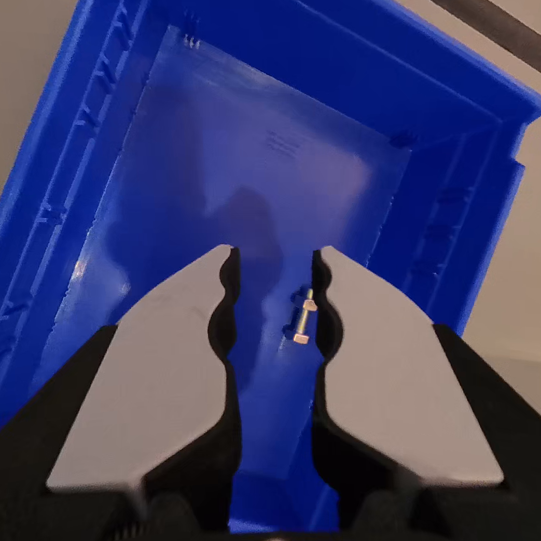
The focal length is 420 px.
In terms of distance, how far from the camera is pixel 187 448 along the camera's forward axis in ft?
0.223

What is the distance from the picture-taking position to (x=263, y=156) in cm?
28.0

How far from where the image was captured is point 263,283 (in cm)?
28.9

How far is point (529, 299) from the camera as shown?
34.1cm

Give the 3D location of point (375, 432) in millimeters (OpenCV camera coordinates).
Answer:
(18, 28, 70)

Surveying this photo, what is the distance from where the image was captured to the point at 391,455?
0.066 metres

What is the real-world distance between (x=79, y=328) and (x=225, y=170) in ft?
0.448

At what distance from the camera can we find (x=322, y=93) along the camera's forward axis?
274 millimetres

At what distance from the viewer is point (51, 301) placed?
242mm

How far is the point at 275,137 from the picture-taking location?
0.281 metres

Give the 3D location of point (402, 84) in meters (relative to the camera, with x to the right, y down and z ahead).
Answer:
(0.075, -0.103, 0.234)

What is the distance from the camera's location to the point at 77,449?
69 mm

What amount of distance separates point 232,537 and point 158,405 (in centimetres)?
2.9

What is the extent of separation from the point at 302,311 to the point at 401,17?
175mm

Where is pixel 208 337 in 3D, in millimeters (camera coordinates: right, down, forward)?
(-14, 15, 92)
